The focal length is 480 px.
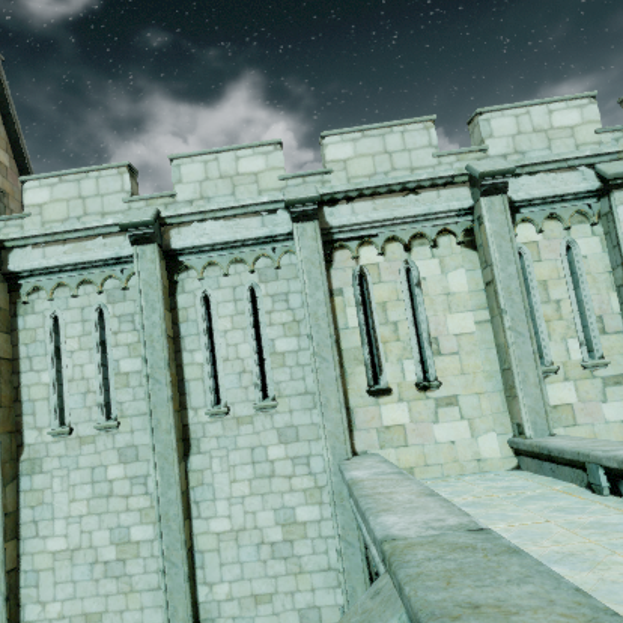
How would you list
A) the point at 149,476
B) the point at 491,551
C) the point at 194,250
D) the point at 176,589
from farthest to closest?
the point at 194,250, the point at 149,476, the point at 176,589, the point at 491,551

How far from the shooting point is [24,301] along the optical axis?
381 inches

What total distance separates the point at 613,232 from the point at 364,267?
189 inches

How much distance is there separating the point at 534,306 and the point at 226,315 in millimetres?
6156

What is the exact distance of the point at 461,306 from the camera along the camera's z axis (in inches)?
388

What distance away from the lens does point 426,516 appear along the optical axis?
13.3 ft

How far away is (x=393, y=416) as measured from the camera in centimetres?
941

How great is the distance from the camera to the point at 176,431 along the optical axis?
8927mm

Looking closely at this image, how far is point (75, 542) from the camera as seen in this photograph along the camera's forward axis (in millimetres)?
8726

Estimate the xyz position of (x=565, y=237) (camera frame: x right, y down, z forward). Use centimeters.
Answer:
(504, -146, 1013)

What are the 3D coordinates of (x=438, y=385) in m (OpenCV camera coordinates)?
(2.44, 1.47, 9.44)

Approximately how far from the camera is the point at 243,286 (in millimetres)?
9892

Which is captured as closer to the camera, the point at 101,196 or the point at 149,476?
the point at 149,476

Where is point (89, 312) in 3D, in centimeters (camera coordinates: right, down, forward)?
(-463, 3, 974)

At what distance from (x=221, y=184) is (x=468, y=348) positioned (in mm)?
6006

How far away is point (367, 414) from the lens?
30.9 feet

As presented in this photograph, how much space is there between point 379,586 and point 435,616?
151 centimetres

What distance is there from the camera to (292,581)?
857 cm

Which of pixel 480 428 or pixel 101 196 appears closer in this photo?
pixel 480 428

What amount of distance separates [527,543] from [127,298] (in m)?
8.20

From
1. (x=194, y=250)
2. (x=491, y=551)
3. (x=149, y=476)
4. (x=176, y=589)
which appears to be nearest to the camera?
(x=491, y=551)

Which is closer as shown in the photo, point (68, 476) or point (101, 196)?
point (68, 476)

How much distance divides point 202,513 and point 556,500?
6001mm
